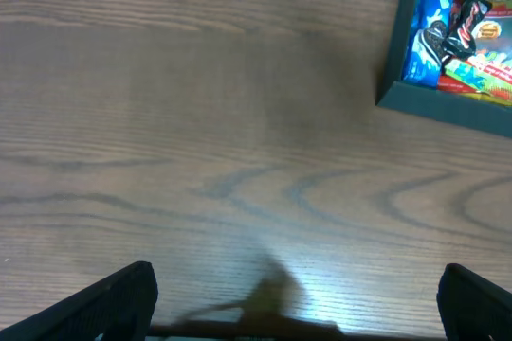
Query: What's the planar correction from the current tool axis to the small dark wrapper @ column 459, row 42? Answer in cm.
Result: 17.9cm right; 5.2cm up.
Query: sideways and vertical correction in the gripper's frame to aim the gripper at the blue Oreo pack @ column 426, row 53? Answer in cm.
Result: 13.8cm right; 4.1cm up.
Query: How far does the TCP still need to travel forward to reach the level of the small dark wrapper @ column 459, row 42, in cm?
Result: About 28.8cm.
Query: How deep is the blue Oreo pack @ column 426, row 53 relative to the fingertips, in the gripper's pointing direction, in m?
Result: About 0.271m.
